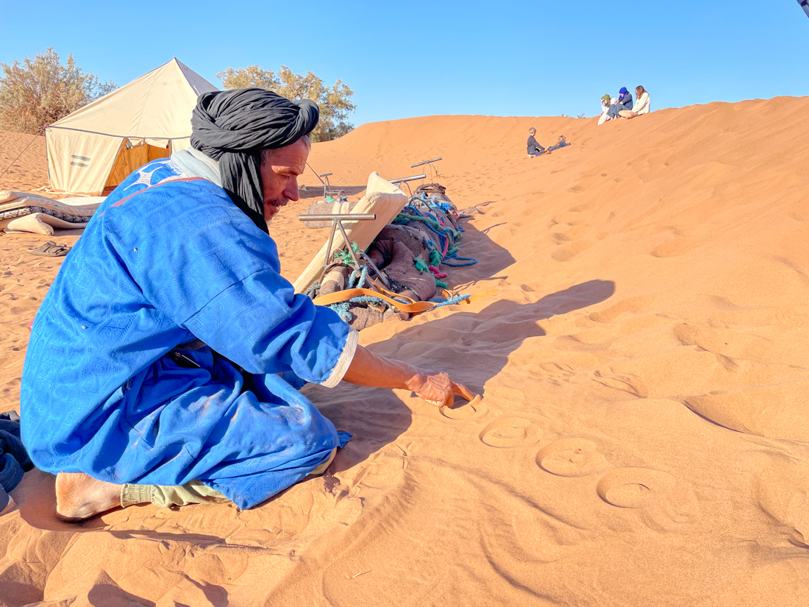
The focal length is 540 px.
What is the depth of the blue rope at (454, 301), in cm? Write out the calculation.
Opposite edges: (435, 304), (469, 297)
Physical span ≈ 23.6 cm
Span in pixels = sqrt((469 - 435)^2 + (304 - 297)^2) = 35 px
Distance = focal length * physical span / span in pixels = 540 * 23.6 / 35 = 364.1 cm
